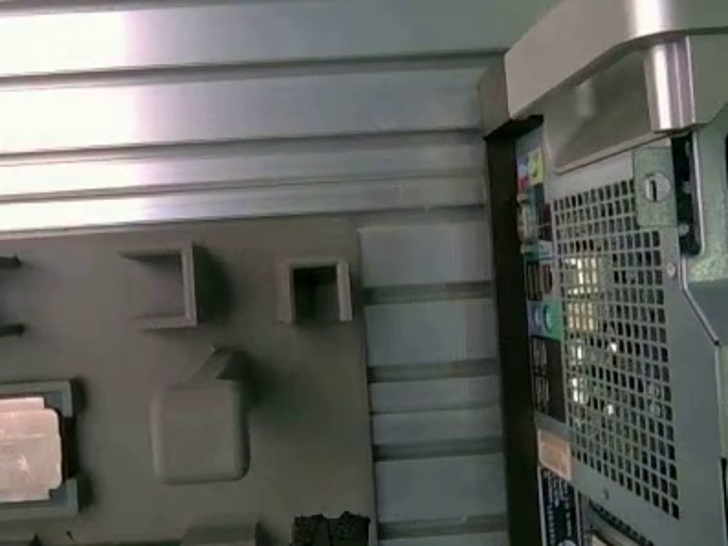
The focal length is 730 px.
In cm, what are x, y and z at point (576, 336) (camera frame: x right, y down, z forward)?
(8.7, 2.6, 31.0)

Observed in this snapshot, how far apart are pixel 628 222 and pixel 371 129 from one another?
15.3 cm

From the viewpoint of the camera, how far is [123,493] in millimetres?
351

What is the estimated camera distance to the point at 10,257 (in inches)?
13.32

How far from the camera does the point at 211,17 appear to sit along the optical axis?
364 millimetres

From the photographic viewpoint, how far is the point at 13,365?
0.346m

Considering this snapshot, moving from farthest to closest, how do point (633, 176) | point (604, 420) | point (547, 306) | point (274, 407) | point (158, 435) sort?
point (274, 407) > point (547, 306) > point (604, 420) > point (633, 176) > point (158, 435)

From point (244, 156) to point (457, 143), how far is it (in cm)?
10.9

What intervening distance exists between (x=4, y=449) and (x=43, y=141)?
15.3 cm

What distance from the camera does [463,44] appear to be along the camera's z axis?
37.8 cm

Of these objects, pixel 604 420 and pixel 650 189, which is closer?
pixel 650 189

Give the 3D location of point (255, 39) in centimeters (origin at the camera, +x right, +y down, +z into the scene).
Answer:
(-5.5, -12.0, 36.6)

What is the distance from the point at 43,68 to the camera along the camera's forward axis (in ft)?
1.162

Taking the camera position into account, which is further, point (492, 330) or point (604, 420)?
point (492, 330)

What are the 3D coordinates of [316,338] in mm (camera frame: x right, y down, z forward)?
(-24, 32, 364)

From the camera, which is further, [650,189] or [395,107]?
[395,107]

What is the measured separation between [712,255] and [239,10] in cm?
25.3

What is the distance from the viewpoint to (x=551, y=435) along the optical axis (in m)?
0.344

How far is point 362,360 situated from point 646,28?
0.677 ft

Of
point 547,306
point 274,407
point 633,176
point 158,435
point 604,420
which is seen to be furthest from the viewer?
point 274,407

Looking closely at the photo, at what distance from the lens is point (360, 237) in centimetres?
37.3

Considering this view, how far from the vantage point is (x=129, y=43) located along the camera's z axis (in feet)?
1.178

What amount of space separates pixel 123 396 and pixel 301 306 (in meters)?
0.099
